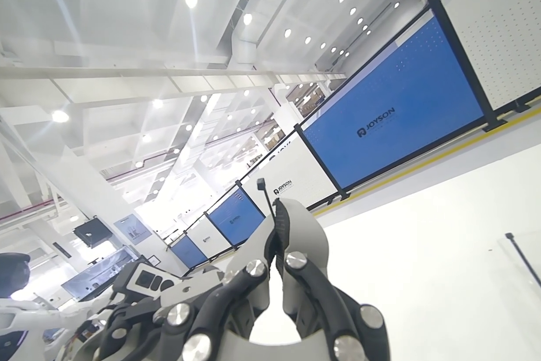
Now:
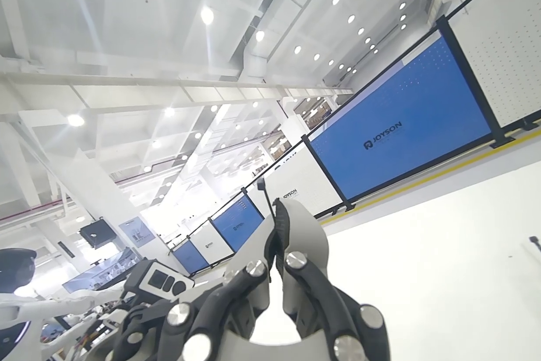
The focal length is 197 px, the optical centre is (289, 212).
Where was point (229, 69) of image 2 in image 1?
[217, 55]
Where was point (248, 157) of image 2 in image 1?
[242, 148]
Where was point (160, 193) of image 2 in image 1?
[154, 188]
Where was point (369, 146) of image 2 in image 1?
[363, 133]
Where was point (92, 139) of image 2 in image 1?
[78, 136]
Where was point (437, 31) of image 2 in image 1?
[429, 10]
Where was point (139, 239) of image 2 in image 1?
[135, 236]
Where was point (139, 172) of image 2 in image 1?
[130, 168]
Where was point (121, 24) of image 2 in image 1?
[99, 11]
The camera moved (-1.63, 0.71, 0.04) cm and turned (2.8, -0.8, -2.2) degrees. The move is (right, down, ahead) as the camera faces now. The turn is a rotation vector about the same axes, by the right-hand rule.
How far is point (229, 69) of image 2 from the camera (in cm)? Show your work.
Same point in image 1: (217, 55)
Lens distortion: small
Without the rotation = (217, 55) rotated by (-2.8, 0.8, 2.2) degrees = (228, 68)
Disparity in x = 228 - 229 = -1 px, too small to triangulate
Estimated depth ≈ 392.7 cm
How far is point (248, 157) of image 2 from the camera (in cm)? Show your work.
Same point in image 1: (242, 148)
Lens distortion: small
Without the rotation = (242, 148) rotated by (-2.8, 0.8, 2.2) degrees = (248, 157)
Disparity in x = 248 - 248 = 0 px, too small to triangulate
Estimated depth ≈ 602.8 cm
